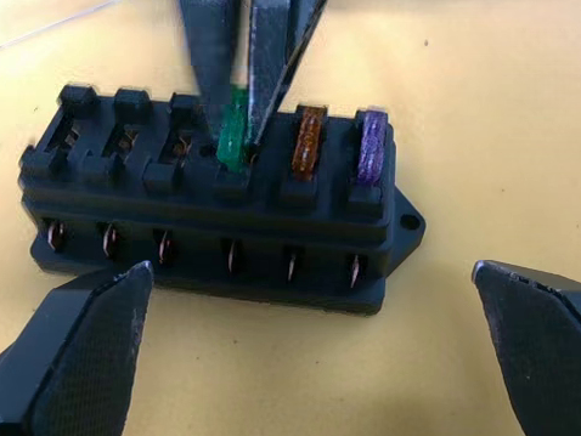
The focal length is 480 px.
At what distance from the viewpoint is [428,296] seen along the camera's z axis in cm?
12.2

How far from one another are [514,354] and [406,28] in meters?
0.139

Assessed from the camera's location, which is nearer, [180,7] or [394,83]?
[180,7]

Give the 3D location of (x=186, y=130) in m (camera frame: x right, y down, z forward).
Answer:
(-0.026, -0.022, 0.119)

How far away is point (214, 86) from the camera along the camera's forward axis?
0.101m

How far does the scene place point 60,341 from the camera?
6.3cm

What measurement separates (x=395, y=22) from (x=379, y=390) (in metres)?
0.141

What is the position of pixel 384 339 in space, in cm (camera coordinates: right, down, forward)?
(2.3, 2.9, 11.6)

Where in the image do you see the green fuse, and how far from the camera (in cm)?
(233, 131), 10.4 cm

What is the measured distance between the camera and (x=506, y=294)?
91 mm

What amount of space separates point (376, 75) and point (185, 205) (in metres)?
0.095

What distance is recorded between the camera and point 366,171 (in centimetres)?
10.4

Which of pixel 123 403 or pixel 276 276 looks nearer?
pixel 123 403

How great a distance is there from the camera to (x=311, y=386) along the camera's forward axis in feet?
0.361

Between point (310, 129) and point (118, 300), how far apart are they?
54 millimetres

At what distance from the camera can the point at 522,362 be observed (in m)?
0.084

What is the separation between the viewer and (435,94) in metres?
0.165

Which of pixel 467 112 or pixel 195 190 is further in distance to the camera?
pixel 467 112
